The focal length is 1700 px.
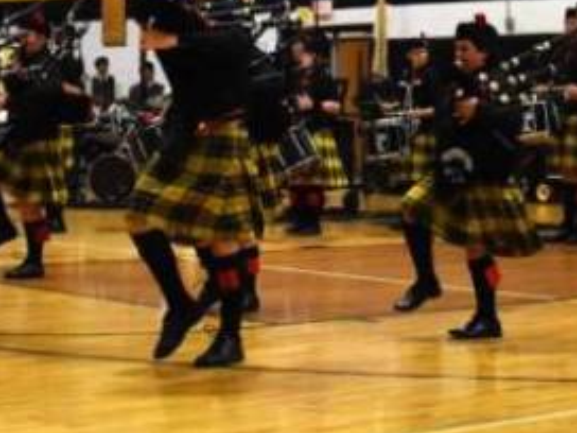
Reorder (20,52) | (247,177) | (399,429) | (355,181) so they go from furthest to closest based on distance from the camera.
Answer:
(355,181)
(20,52)
(247,177)
(399,429)

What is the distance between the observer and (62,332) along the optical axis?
6.93 meters

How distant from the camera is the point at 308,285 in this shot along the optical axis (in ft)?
28.5

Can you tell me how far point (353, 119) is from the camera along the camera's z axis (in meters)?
14.0

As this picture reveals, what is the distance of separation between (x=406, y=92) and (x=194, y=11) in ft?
23.0

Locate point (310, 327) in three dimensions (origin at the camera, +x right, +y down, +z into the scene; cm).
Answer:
(9, 46, 710)

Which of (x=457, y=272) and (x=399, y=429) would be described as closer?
(x=399, y=429)

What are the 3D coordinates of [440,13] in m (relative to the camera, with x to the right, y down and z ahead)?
(1.38, -1.85, 15.40)

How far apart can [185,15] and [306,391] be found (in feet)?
4.53

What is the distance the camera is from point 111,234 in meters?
11.8

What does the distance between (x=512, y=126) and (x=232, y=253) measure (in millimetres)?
1341

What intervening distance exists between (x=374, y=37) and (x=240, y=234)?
10.1 meters

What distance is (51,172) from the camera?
9045mm

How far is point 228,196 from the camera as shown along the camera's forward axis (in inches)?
234

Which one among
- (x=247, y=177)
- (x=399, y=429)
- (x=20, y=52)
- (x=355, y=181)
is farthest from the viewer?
(x=355, y=181)

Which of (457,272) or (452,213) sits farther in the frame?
(457,272)

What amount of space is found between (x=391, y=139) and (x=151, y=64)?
224 inches

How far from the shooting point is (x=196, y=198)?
5906mm

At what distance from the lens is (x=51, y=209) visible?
1073cm

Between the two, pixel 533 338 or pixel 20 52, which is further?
pixel 20 52

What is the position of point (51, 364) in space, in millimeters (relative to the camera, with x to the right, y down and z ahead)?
(-846, 526, 6095)

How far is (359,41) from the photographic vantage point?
15799 millimetres

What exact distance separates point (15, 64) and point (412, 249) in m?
3.09
